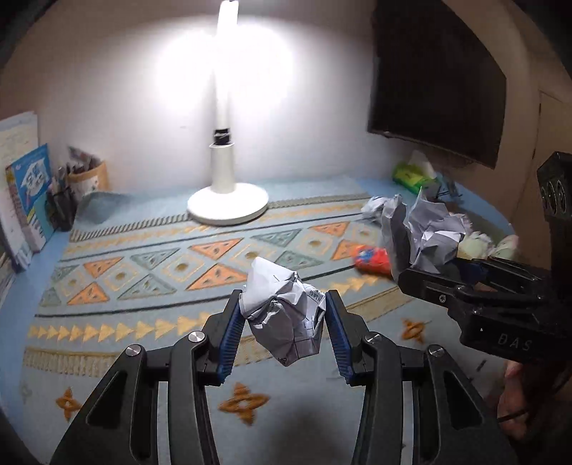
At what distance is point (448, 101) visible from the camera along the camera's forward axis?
1.351ft

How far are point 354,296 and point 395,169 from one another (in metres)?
0.56

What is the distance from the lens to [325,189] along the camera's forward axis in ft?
1.68

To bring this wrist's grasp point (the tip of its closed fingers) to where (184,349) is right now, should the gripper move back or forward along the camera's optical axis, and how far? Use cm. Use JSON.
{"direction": "back", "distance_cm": 6.4}

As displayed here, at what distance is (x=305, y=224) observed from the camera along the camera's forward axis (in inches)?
14.99

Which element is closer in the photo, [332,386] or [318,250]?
[332,386]

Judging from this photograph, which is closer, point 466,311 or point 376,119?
point 466,311

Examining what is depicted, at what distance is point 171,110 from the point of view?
13.93 inches

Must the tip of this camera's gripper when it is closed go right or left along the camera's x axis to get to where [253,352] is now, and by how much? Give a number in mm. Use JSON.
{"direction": "left", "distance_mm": 29}

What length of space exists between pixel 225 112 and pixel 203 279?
0.29 metres

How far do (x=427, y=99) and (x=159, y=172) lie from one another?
0.68 metres

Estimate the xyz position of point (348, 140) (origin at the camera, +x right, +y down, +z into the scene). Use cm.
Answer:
(17.2, -26.2, 52.4)

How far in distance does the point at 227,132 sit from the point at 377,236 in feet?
1.10

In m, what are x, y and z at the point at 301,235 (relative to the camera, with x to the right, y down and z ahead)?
(0.029, -0.005, 0.353)

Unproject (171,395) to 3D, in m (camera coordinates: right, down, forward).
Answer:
(-0.032, 0.045, 0.045)

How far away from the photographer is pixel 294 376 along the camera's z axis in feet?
0.56

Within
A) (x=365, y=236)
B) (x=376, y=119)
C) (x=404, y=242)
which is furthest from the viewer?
(x=376, y=119)

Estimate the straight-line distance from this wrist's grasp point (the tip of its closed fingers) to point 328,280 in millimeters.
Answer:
156

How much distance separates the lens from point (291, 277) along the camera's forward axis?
0.11 metres

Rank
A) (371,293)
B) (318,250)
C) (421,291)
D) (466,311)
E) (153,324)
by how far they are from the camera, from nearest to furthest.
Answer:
(466,311), (421,291), (153,324), (371,293), (318,250)

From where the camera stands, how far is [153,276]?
0.836ft

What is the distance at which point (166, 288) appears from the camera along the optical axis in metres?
0.24

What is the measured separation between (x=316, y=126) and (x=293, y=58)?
0.18 meters

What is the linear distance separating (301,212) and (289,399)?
32.4 cm

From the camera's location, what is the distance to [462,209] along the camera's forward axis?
0.35 m

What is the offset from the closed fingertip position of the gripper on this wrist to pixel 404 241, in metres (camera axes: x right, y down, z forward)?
(0.097, -0.033, 0.027)
